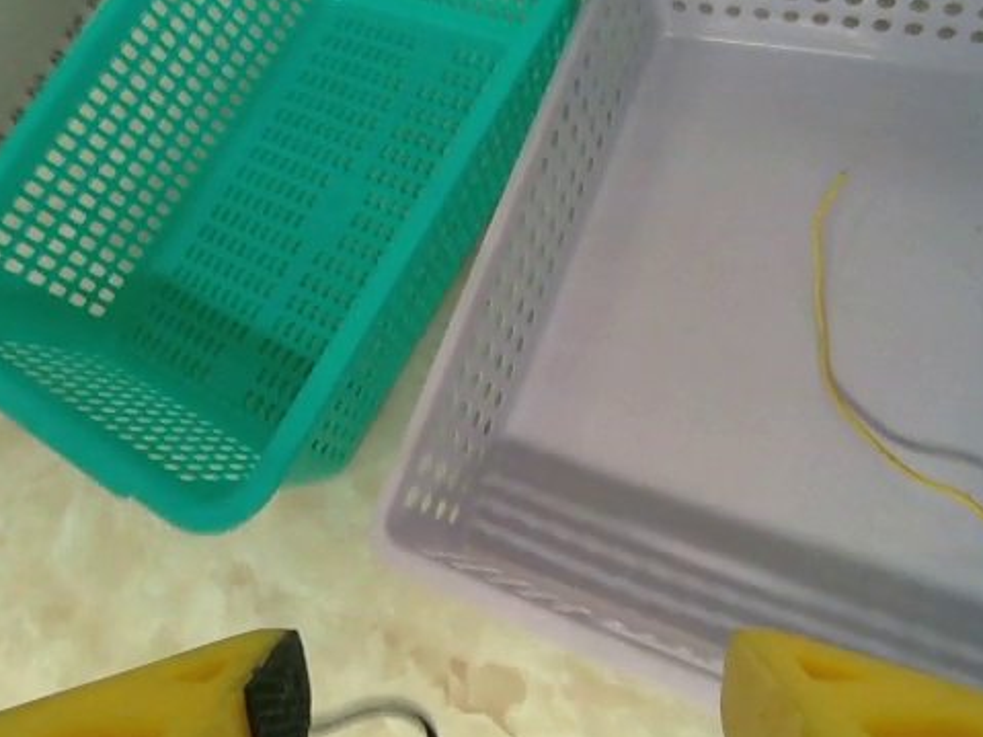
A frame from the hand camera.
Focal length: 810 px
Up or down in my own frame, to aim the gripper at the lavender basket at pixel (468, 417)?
down
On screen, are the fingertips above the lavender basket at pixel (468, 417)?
no
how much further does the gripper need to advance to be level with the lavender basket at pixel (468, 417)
about 0.252 metres
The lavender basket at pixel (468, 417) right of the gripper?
no
